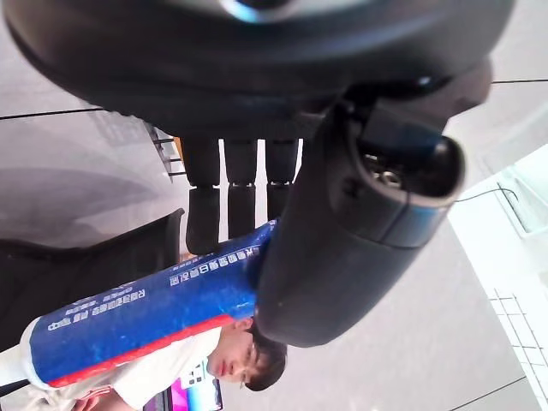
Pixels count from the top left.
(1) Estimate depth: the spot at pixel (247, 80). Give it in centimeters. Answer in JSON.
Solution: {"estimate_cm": 5}
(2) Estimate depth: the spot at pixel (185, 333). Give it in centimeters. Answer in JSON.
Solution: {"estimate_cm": 12}
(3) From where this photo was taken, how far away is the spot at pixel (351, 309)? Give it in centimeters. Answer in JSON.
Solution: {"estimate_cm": 7}
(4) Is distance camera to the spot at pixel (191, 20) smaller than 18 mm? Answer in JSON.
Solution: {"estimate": false}
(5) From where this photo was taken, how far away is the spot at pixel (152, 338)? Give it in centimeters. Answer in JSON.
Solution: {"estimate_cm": 12}
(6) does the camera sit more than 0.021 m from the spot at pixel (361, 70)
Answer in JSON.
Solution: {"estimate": true}
